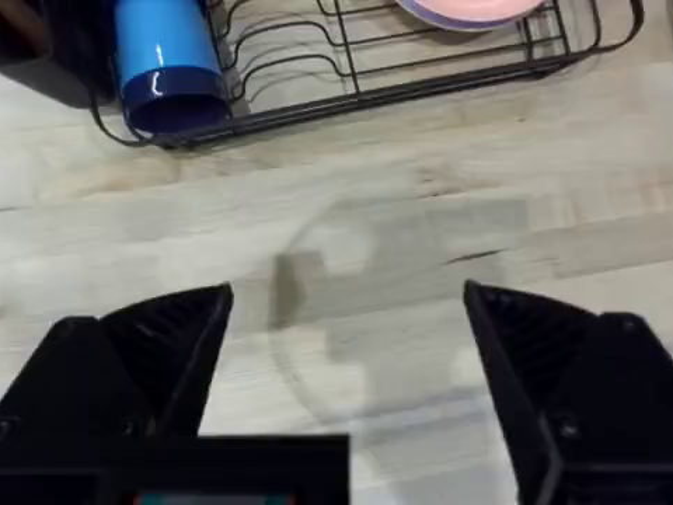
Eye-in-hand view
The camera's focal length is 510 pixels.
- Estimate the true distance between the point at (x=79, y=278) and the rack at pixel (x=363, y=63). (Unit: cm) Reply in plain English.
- Just about 30 centimeters.
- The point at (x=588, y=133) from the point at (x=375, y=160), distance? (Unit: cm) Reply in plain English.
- Around 20 centimeters, point to point.
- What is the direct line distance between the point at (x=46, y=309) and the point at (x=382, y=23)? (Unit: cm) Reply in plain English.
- Around 38 centimeters, point to point.
